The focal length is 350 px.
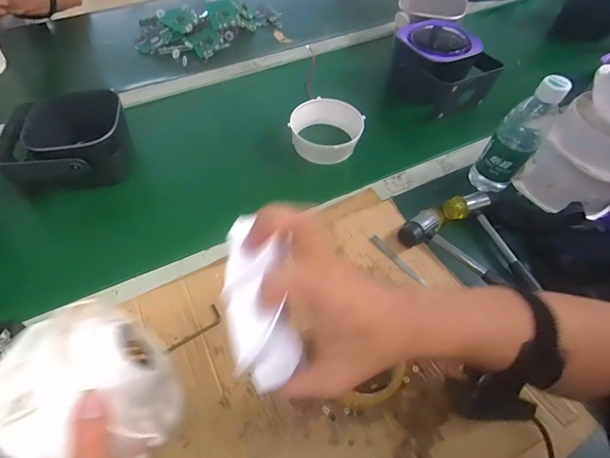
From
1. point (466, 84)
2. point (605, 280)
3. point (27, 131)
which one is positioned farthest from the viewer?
point (466, 84)

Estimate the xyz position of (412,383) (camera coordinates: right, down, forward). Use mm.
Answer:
(122, 178, 417)

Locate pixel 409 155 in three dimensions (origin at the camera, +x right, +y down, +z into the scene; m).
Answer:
(0.235, -0.168, 0.825)

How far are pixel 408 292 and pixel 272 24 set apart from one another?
2.738 feet

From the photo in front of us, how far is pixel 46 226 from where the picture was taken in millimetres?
559

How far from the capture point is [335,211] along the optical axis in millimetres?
555

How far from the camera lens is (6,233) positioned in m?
0.54

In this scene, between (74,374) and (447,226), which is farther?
(447,226)

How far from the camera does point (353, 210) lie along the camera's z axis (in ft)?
1.85

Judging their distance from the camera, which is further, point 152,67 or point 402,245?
point 152,67

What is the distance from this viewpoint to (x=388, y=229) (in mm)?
541

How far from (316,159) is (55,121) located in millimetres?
430

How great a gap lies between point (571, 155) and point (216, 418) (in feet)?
1.92

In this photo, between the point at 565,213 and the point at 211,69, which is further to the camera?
the point at 211,69

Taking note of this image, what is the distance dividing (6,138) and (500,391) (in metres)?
0.71

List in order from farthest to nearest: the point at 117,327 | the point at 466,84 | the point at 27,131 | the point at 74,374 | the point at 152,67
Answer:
the point at 152,67 → the point at 466,84 → the point at 27,131 → the point at 117,327 → the point at 74,374

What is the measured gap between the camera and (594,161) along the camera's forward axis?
513mm

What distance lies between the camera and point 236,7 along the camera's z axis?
2.770 feet

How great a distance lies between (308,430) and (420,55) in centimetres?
64.3

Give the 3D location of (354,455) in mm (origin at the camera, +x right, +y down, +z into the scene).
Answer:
(50, 237, 374)

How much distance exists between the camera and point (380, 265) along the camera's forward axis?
506mm

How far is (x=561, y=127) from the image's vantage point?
1.717 feet

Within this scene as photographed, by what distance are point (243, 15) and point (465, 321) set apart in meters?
0.87
